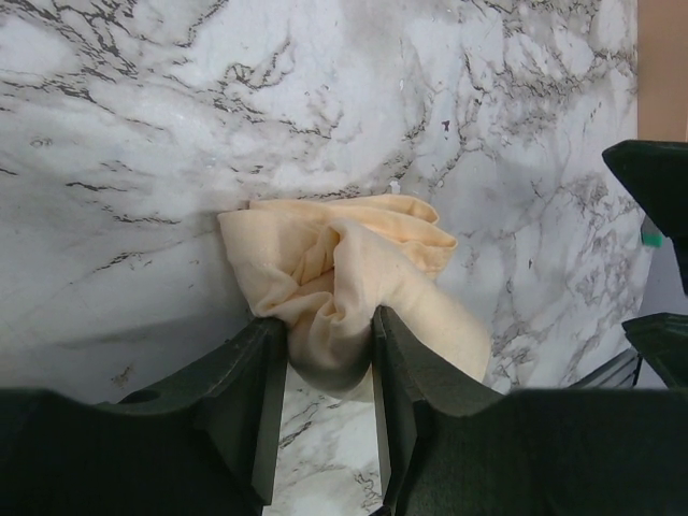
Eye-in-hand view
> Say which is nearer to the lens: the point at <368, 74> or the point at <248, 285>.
The point at <248, 285>.
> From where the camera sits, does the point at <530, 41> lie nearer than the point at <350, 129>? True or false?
False.
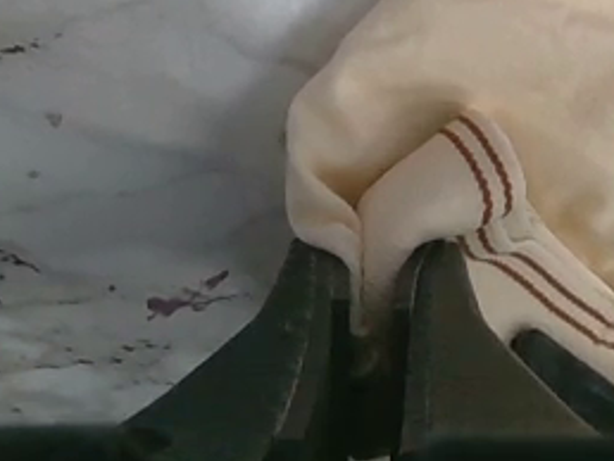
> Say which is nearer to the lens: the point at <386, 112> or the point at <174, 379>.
The point at <386, 112>.
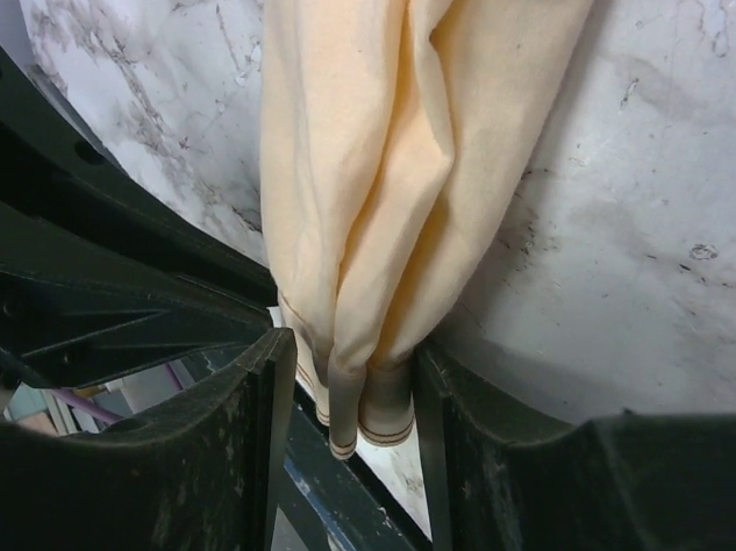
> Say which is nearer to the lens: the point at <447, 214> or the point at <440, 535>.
The point at <440, 535>.
